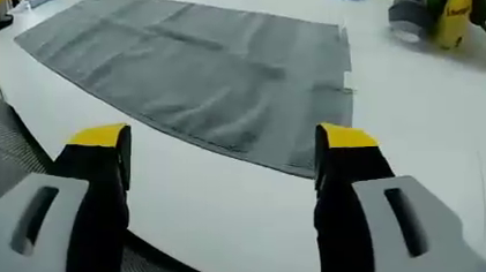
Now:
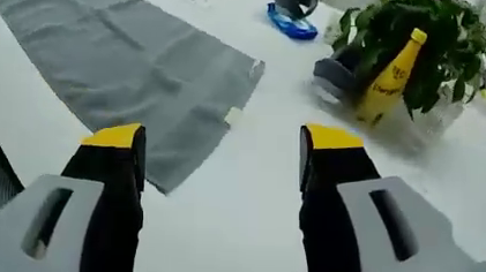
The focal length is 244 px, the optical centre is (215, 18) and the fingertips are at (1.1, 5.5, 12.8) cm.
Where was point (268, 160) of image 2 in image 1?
[400, 109]
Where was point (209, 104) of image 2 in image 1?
[321, 77]
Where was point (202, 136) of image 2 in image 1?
[335, 109]
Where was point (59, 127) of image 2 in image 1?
[187, 162]
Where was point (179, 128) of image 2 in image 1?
[309, 111]
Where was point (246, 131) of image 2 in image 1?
[368, 90]
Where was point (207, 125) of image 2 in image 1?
[331, 97]
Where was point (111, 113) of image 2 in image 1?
[232, 125]
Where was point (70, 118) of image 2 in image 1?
[191, 148]
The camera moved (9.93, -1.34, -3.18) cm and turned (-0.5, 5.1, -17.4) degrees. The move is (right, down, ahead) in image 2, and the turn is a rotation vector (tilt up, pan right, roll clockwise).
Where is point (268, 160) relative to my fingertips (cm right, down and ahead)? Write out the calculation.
Match in image 1: (400, 109)
Lens distortion: too large to triangulate
Depth by eye ≈ 28.8 cm
Right of the camera ≈ 7.2 cm
Down from the camera ≈ 19.6 cm
From the fingertips = (right, down, depth) - fingertips = (7.2, 19.6, 28.8) - (1.1, 5.5, 12.8) = (6.1, 14.1, 16.0) cm
Is that point where the fingertips would close? no
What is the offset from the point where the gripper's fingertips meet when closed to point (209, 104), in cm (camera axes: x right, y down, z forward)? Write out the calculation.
Match in image 1: (321, 77)
Lens distortion: too large to triangulate
Depth by eye ≈ 36.2 cm
Right of the camera ≈ -1.0 cm
Down from the camera ≈ 13.3 cm
From the fingertips = (right, down, depth) - fingertips = (-1.0, 13.3, 36.2) - (1.1, 5.5, 12.8) = (-2.1, 7.8, 23.4) cm
Is that point where the fingertips would close? no
